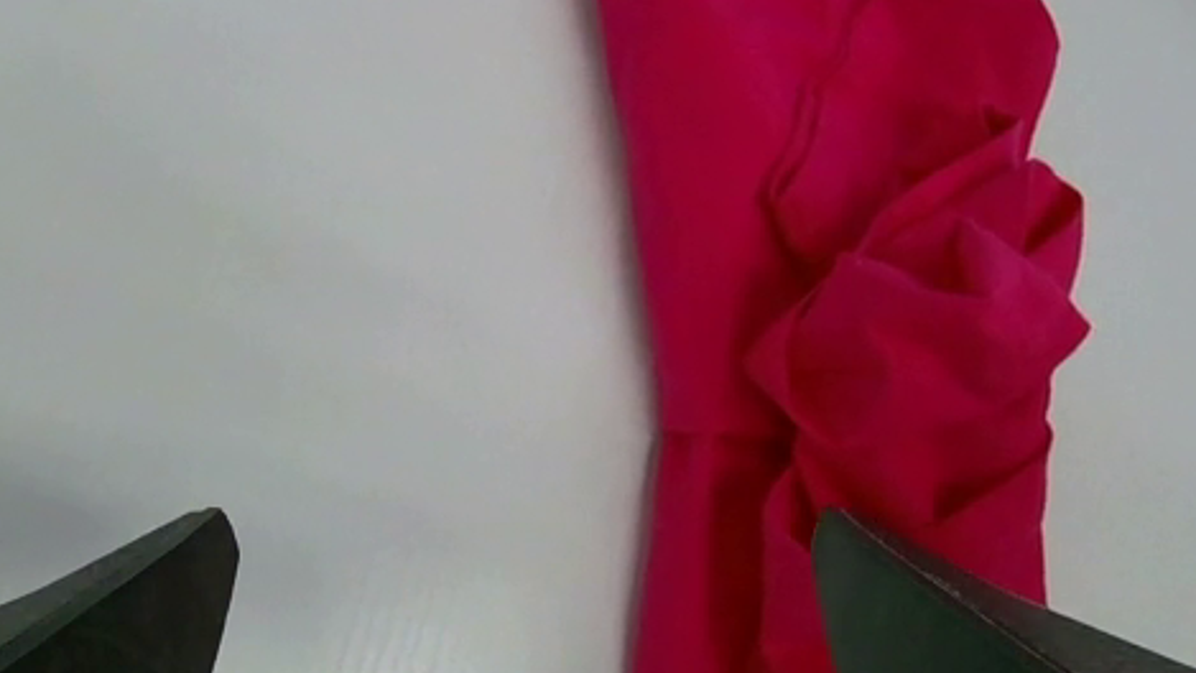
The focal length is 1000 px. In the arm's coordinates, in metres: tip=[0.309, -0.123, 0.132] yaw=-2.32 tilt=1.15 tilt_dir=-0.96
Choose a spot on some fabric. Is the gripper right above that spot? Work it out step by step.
Fabric: at (863, 246)
Spot straight below the gripper: (328, 574)
Gap right in the image: about 0.149 m
Gap up in the image: about 0.100 m
Image right, in the arm's axes = (cos(yaw), sin(yaw)) = (cos(-2.32), sin(-2.32)) = (-0.681, -0.732)
Image up, in the arm's axes = (-sin(yaw), cos(yaw)) = (0.732, -0.681)
Move = gap right * image right + gap up * image up = 0.149 * (-0.681, -0.732) + 0.100 * (0.732, -0.681) = (-0.028, -0.177) m
New position = tip + move = (0.309, -0.123) + (-0.028, -0.177) = (0.281, -0.300) m
Distance to move = sqrt((-0.028)^2 + (-0.177)^2) = 0.179 m
Lined up (within 0.02 m)? 0.179 >= 0.02, so no
